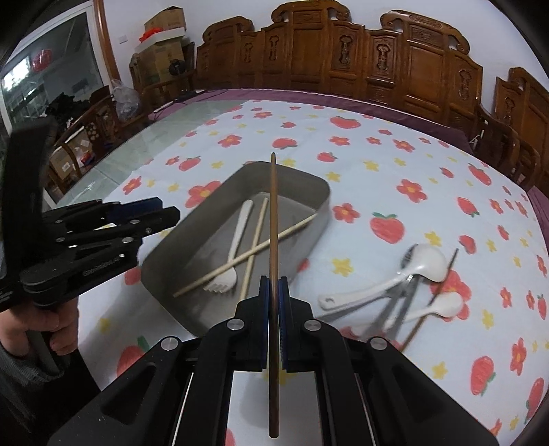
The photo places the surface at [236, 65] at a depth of 121 cm.
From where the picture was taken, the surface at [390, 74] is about 77 cm away.
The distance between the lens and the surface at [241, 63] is 119 cm.
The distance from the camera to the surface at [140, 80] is 123 cm.
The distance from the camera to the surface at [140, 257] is 25 cm.
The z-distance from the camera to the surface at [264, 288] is 11 cm.
